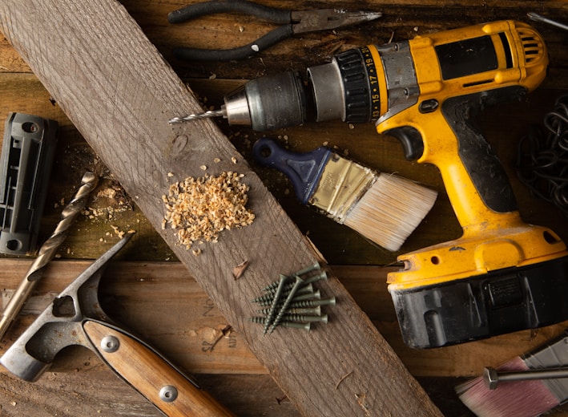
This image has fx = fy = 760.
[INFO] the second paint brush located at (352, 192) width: 5 cm
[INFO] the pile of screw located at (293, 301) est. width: 5 cm
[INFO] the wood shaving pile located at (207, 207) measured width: 7 cm
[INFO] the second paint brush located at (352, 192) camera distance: 62 cm
